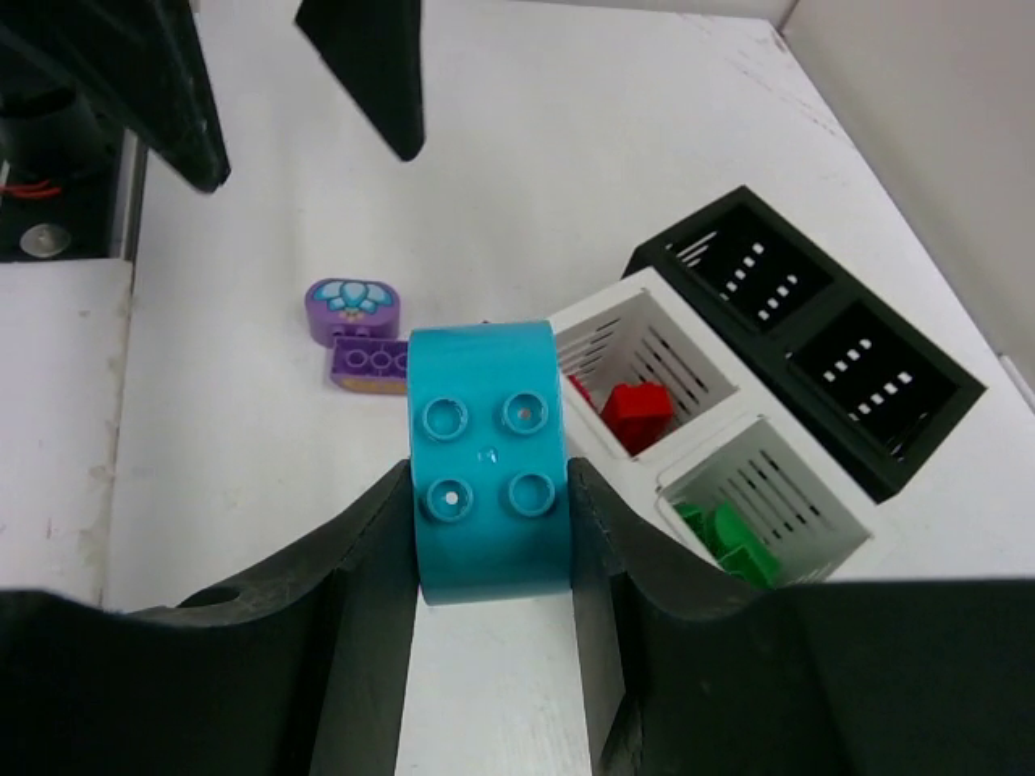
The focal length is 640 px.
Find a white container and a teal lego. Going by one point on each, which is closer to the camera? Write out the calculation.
White container: at (796, 489), depth ≈ 32.4 cm
Teal lego: at (482, 383), depth ≈ 13.5 cm
Compare the depths: 13.5 < 32.4
Closer to the camera: teal lego
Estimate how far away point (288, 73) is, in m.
0.588
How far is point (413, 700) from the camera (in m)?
0.344
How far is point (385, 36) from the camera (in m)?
0.237
